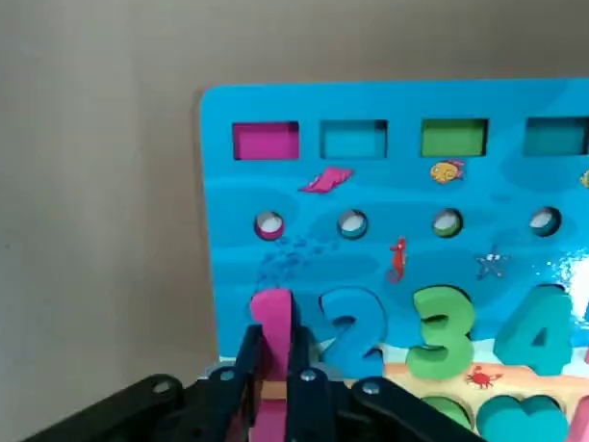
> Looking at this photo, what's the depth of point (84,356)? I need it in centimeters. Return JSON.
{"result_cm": 17.6}
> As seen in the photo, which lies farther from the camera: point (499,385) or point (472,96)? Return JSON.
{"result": "point (499,385)"}
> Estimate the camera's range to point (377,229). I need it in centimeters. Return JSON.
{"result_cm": 15.6}
